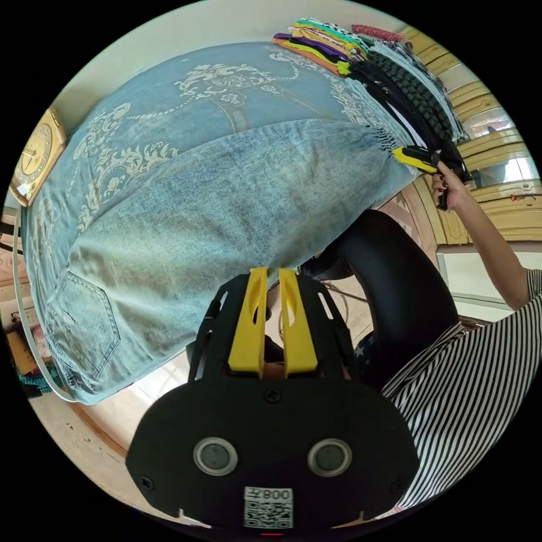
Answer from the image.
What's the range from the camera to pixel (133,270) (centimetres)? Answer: Close to 18.6 centimetres.
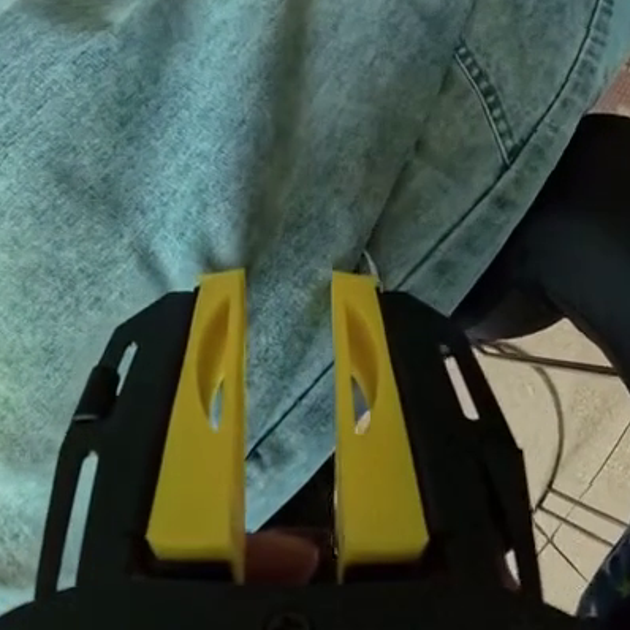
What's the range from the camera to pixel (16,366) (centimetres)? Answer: Close to 15.9 centimetres.
